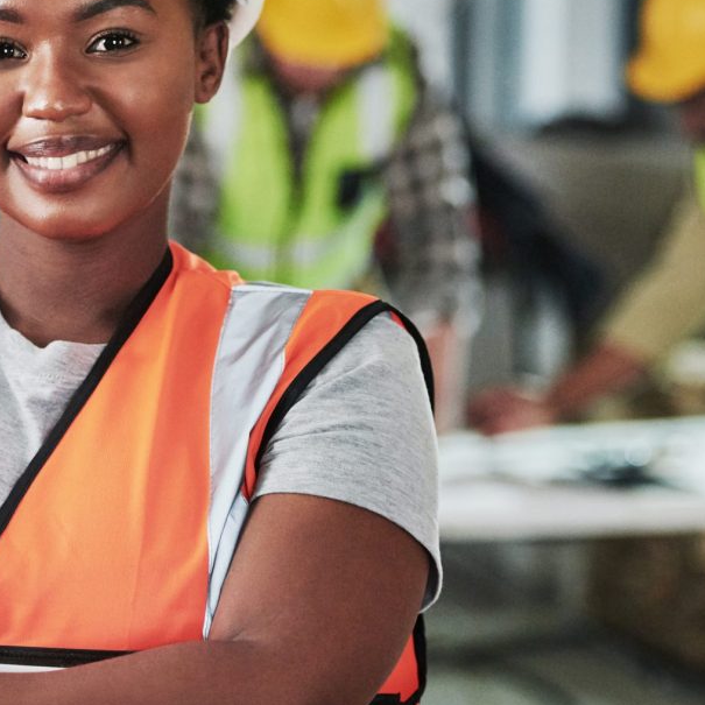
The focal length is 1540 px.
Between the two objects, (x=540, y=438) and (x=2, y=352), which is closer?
(x=2, y=352)

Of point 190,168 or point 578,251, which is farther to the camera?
point 578,251

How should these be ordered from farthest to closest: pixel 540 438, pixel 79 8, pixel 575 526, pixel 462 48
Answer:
pixel 462 48 > pixel 540 438 > pixel 575 526 > pixel 79 8

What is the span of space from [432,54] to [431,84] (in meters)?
4.64

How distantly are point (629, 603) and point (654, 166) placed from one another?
2066mm

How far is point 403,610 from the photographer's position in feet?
3.76

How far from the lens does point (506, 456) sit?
11.0ft

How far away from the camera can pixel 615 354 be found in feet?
11.9

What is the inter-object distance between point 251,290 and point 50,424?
20cm

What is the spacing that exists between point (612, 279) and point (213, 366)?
4.72m

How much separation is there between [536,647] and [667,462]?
1706mm

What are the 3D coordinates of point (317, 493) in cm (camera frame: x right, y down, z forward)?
(-3, 10, 114)

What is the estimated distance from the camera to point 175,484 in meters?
1.15

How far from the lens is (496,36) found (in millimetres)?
8503

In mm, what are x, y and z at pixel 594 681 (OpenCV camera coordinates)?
(710, 963, 4586)

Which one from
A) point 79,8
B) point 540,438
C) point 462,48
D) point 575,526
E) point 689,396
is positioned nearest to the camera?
point 79,8

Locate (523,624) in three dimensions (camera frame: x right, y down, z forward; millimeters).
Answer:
(567, 898, 5166)

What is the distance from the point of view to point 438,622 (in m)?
5.21

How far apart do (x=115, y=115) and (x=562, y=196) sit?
17.0 feet

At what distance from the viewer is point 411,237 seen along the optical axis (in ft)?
11.4

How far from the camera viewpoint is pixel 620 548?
16.1 ft

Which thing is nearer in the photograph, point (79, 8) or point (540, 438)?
point (79, 8)

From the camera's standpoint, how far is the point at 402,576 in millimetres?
1146
